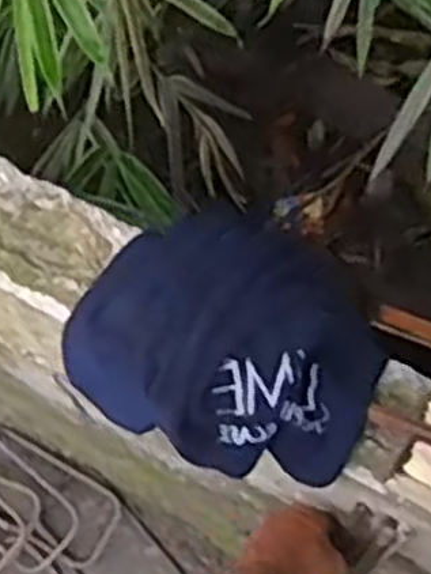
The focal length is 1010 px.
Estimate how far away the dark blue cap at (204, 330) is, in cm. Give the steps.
Endpoints: (81, 295), (361, 437)
Actual size ~ 22.6 cm
Size in pixels = sqrt((361 - 81)**2 + (437 - 295)**2) = 314 px
Depth = focal length * actual size / size in pixels = 1010 * 22.6 / 314 = 72.7 cm
